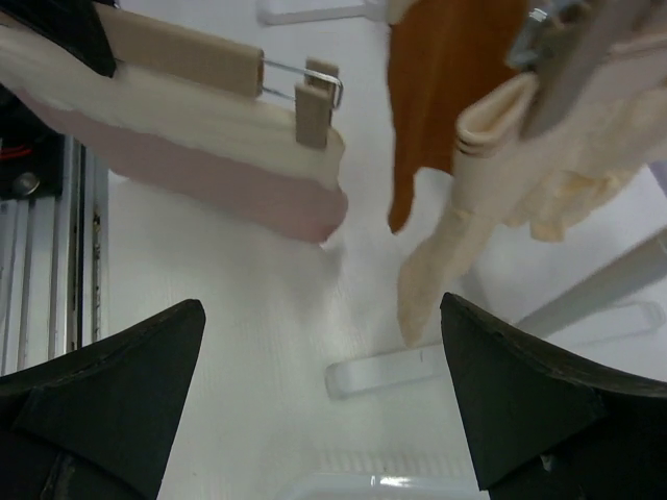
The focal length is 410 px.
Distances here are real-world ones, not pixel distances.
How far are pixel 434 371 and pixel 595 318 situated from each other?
19.6 cm

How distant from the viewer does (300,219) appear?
1.338 ft

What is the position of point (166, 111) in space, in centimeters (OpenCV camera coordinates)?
(-11.7, -9.7, 28.3)

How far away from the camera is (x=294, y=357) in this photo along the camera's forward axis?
17.02 inches

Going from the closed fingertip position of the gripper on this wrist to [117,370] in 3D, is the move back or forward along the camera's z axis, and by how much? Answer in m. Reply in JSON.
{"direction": "back", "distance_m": 0.058}

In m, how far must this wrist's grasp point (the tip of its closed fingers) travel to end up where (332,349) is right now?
0.300

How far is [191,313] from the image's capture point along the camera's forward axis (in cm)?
13.7

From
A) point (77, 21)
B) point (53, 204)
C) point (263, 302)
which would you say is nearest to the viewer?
point (77, 21)

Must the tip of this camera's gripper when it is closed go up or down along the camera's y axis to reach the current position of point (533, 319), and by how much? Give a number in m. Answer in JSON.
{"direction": "down", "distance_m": 0.037}

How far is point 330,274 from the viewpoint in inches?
18.48

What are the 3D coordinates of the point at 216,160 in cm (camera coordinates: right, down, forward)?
(-9.5, -7.3, 32.7)

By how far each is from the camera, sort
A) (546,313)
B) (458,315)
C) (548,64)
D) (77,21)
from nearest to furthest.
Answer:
(458,315)
(548,64)
(77,21)
(546,313)

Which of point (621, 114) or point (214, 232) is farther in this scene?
point (214, 232)

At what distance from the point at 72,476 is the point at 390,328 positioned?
390 millimetres

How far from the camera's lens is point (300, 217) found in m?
0.400

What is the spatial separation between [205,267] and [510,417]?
1.377 feet

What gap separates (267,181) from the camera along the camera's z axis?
13.24 inches

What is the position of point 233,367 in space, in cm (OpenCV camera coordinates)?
(-10.5, 11.8, 42.6)

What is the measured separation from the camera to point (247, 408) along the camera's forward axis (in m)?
0.411

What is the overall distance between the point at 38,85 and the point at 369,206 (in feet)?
1.108

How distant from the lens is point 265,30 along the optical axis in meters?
0.614

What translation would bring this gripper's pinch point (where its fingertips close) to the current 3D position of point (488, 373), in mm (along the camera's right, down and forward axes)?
(44, 11, -46)

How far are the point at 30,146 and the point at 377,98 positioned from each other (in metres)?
0.449

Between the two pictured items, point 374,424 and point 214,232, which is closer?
point 374,424

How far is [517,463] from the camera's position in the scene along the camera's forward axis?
8.8 cm

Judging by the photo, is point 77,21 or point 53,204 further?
point 53,204

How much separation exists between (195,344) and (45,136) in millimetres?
513
